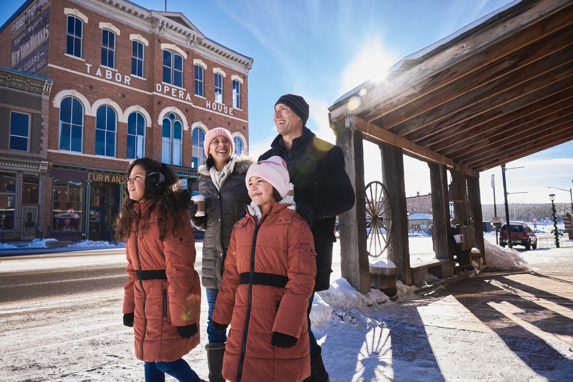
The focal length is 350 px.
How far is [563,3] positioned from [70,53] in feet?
71.1

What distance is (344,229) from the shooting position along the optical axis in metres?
5.00

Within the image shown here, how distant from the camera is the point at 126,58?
2073 centimetres

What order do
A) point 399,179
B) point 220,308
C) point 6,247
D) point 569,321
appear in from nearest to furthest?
point 220,308, point 569,321, point 399,179, point 6,247

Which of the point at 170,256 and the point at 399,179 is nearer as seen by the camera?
the point at 170,256

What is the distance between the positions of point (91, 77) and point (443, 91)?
19.7 meters

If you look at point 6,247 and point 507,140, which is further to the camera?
point 6,247

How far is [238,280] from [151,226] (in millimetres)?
736

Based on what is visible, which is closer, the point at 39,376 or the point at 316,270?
the point at 316,270

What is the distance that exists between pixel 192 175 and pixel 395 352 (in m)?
21.6

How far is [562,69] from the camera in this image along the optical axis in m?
5.17

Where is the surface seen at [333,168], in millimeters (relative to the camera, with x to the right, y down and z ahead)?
(333, -160, 2447)

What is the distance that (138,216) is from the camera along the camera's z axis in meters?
2.36

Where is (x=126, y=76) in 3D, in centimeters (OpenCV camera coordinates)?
(-952, -679, 2067)

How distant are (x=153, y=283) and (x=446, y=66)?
4.08 metres

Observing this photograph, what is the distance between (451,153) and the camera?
26.8 feet

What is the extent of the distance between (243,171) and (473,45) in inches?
129

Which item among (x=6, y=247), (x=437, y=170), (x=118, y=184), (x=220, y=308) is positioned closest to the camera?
(x=220, y=308)

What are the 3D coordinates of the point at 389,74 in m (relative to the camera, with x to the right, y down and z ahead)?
(1.38, -1.56, 4.66)

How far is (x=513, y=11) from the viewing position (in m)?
3.76

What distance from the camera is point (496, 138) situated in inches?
302

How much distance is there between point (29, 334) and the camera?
13.1 feet

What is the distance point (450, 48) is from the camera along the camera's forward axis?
422 cm
